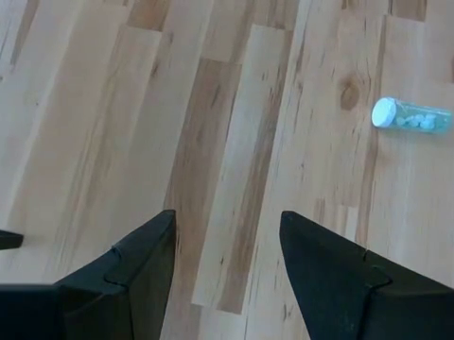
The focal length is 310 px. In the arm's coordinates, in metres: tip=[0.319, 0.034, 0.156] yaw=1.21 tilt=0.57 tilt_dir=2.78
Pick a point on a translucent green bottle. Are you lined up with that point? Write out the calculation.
Translucent green bottle: pixel (396, 114)
Going straight down, the gripper lands at: (219, 235)
Error right in the picture: about 0.160 m
Error up in the picture: about 0.105 m
Picture right, in the arm's axes = (cos(yaw), sin(yaw)) = (cos(1.21), sin(1.21)) = (0.353, 0.936)
Picture up, in the arm's axes = (-sin(yaw), cos(yaw)) = (-0.936, 0.353)
Move = error right * picture right + error up * picture up = 0.160 * (0.353, 0.936) + 0.105 * (-0.936, 0.353) = (-0.042, 0.187) m
Target = tip + move = (0.319, 0.034) + (-0.042, 0.187) = (0.277, 0.221) m
Length of the move = sqrt((-0.042)^2 + 0.187^2) = 0.192 m
Lined up (within 0.02 m)? 0.192 >= 0.02, so no
